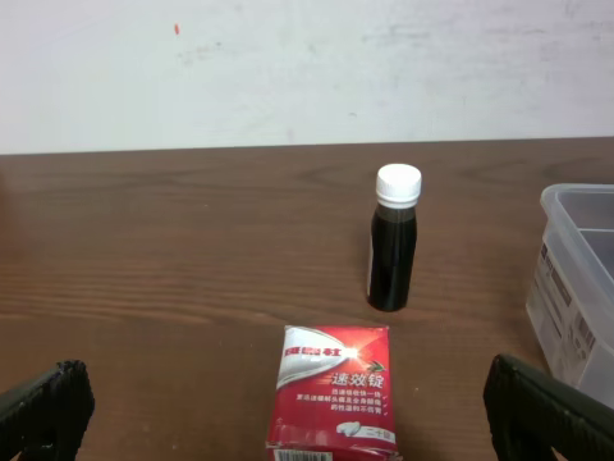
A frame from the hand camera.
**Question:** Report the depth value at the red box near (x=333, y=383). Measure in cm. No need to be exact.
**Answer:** 21 centimetres

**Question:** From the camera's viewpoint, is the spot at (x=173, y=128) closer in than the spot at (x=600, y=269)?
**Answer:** No

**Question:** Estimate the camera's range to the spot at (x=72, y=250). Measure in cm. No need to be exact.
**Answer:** 41 centimetres

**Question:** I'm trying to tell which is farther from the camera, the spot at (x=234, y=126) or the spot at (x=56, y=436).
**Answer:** The spot at (x=234, y=126)

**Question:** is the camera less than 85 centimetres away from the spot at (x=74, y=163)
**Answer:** Yes

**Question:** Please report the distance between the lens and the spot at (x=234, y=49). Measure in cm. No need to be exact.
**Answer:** 52 centimetres

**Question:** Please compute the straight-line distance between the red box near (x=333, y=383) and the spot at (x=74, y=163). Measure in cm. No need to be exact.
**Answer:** 54 centimetres

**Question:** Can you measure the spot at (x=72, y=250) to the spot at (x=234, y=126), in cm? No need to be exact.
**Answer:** 28 centimetres

